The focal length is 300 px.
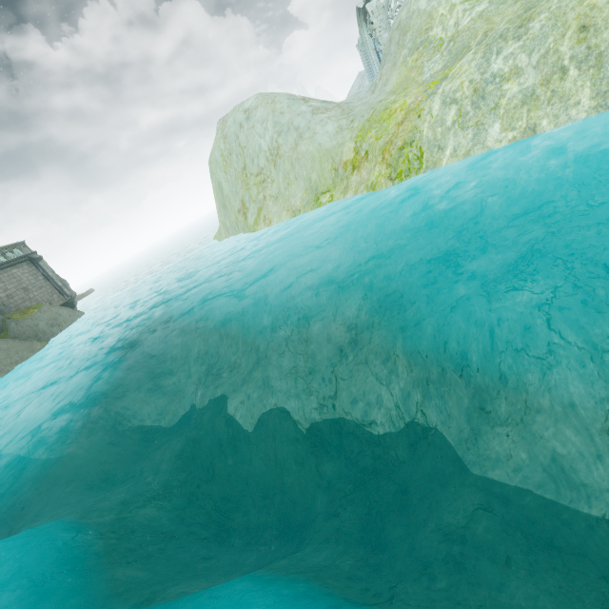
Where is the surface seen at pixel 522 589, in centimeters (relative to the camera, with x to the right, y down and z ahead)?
(415, 542, 579)

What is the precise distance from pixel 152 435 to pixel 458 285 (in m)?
20.5

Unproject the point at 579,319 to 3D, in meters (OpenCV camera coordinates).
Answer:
(6.19, 0.33, 6.85)

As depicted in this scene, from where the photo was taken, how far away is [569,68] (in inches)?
364

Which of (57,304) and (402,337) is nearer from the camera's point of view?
(402,337)

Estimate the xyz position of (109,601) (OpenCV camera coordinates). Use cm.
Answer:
(-511, 781, 800)

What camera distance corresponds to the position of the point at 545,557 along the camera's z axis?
6.33 m

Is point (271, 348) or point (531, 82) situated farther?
point (271, 348)

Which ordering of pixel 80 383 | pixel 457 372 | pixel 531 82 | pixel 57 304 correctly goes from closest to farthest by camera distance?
pixel 457 372
pixel 531 82
pixel 80 383
pixel 57 304

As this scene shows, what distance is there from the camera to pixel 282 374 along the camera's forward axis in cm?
1462

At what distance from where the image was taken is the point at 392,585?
22.0 ft

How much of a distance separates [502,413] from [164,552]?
40.1ft

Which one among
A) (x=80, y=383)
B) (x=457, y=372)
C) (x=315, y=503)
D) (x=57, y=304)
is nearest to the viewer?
(x=457, y=372)

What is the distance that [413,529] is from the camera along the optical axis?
30.4ft

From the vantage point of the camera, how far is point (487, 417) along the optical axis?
333 inches

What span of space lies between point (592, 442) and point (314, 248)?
13.0 metres

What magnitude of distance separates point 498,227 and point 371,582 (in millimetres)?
10544

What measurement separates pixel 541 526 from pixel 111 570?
38.5ft

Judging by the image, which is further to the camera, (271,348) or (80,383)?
(80,383)

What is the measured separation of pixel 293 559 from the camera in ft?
27.1

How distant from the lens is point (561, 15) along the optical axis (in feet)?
31.3

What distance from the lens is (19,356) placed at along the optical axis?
22016 mm

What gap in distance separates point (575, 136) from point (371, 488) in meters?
13.2
